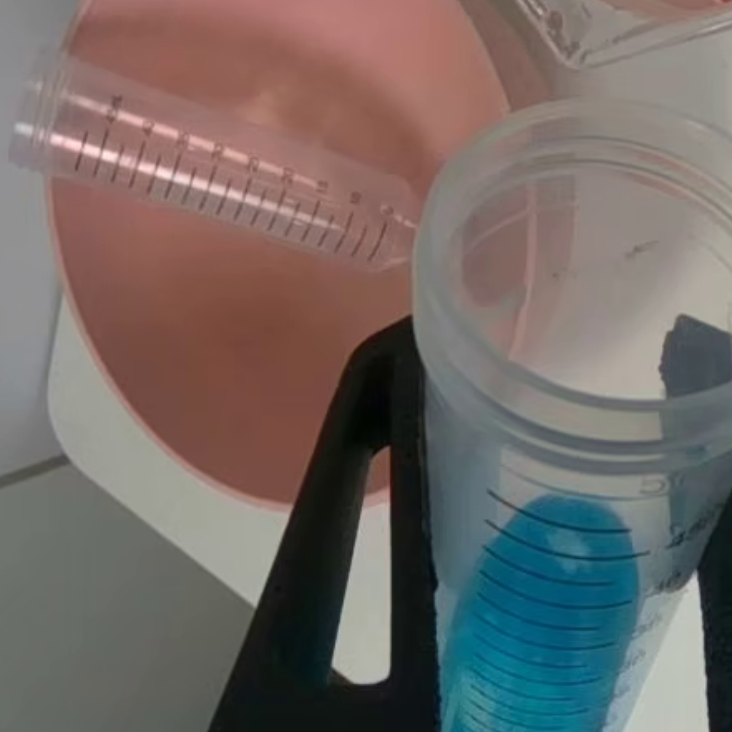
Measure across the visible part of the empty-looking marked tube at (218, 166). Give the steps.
Actual size ≈ 2.6 cm
Edges: (201, 214), (236, 117)
Size in pixels = sqrt((236 - 201)^2 + (214 - 117)^2) = 103 px
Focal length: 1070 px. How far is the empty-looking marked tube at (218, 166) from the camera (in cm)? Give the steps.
Distance = focal length * actual size / size in pixels = 1070 * 2.6 / 103 = 27.0 cm
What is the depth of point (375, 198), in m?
0.290
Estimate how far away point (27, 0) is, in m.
0.336
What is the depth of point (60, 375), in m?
0.429
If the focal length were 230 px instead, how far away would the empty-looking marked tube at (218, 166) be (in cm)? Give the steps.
Distance = focal length * actual size / size in pixels = 230 * 2.6 / 103 = 5.8 cm
